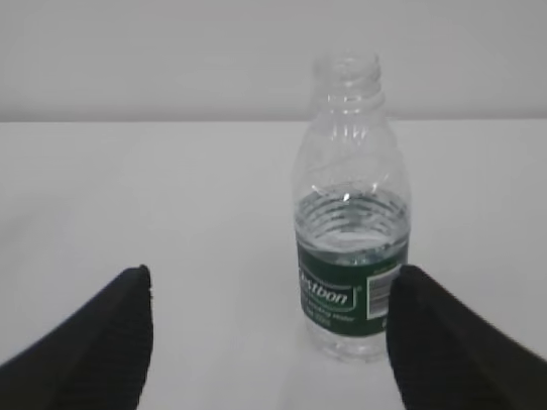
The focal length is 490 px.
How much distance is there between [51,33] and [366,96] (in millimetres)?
484

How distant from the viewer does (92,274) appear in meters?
0.382

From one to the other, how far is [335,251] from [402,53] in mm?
328

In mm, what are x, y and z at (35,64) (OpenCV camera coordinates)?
(-293, -174, 606)

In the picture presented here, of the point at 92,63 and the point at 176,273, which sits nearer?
the point at 176,273

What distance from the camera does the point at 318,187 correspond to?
0.249 metres

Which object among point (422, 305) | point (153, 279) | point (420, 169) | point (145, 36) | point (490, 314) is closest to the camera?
point (422, 305)

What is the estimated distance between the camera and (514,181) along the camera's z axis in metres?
0.415

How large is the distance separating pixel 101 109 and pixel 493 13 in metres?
0.461

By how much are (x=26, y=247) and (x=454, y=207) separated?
0.353 meters

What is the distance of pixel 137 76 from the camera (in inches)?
23.02

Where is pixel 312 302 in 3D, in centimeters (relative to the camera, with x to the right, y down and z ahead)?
(2.1, 5.2, 26.9)

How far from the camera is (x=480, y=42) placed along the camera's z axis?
473 mm

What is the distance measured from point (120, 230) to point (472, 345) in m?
0.378

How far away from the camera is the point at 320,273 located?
0.250 m

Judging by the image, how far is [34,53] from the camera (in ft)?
1.954

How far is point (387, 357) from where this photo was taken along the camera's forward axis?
0.289m

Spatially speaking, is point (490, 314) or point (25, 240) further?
point (25, 240)

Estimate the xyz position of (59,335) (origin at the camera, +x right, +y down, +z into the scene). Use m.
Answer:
(-0.037, 0.023, 0.088)

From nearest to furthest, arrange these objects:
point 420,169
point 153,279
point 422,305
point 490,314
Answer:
point 422,305 < point 490,314 < point 153,279 < point 420,169

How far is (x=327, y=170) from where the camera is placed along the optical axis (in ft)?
0.810

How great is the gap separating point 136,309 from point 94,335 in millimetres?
19

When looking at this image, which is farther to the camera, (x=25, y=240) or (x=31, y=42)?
(x=31, y=42)
